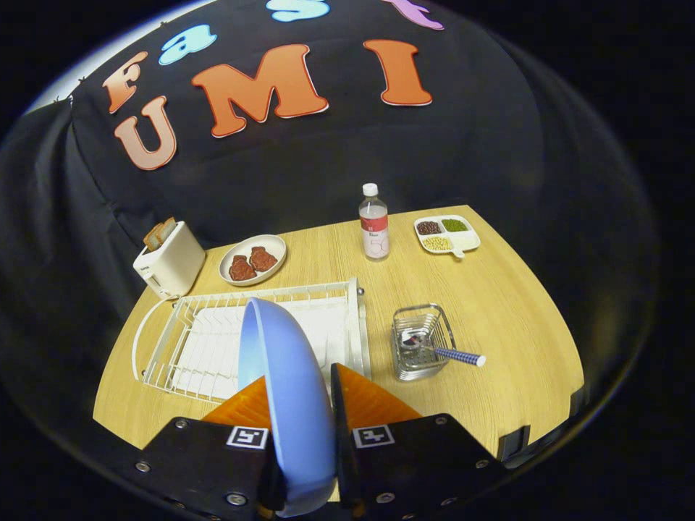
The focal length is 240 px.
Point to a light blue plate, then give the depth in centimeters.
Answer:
[282,383], 8.8 centimeters

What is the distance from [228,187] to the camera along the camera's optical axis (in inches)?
24.95

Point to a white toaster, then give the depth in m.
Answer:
[170, 262], 0.462 m

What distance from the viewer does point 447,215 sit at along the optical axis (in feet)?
1.985

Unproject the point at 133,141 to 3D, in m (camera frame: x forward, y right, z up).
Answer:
(0.438, -0.678, 0.483)

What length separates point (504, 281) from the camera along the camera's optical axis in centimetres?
41.9

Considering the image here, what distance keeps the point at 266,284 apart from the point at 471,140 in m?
0.762

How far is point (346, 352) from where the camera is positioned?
1.141 ft

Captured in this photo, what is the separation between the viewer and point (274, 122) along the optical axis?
512 mm

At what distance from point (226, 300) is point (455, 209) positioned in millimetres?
697

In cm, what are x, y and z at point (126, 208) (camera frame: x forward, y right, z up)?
(61.2, -85.8, 25.7)

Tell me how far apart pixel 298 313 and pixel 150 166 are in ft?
2.440

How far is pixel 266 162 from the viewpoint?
594 mm

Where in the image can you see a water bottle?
[373,223]

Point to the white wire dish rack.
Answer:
(201, 340)

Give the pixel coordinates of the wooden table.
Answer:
[512, 311]

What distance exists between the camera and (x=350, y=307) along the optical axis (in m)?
0.284

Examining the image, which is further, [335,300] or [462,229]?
[462,229]

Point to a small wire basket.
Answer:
(418, 344)

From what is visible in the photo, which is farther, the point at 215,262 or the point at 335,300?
the point at 215,262

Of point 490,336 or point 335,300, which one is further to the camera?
point 335,300

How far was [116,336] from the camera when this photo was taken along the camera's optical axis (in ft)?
1.854

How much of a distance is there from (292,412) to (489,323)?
1.294ft
